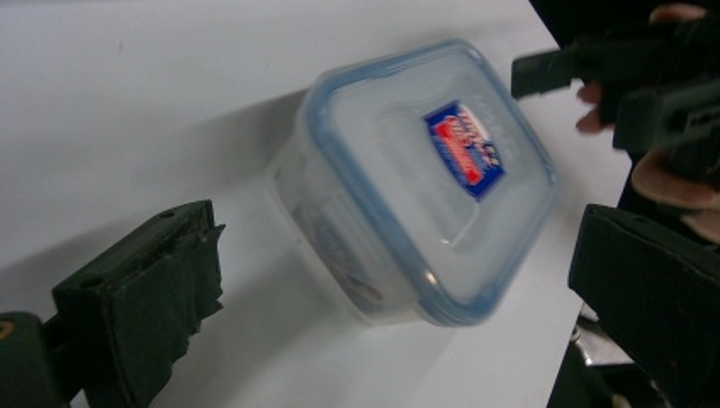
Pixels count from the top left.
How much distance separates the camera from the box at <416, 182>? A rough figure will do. The box at <416, 182> sits about 12 cm away.
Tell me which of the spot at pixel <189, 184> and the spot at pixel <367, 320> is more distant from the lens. It would be the spot at pixel <367, 320>.
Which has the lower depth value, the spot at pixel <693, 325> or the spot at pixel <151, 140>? the spot at pixel <693, 325>
